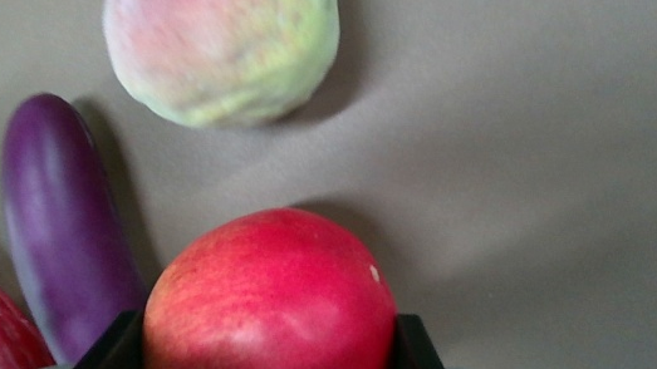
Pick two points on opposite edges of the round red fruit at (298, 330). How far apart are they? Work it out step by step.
True span ≈ 7.2 cm
Endpoints: (143, 330), (393, 330)
Span in the image = 393 - 143 = 250 px
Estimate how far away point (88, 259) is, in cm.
17.9
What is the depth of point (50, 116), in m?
0.181
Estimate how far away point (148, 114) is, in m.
0.206
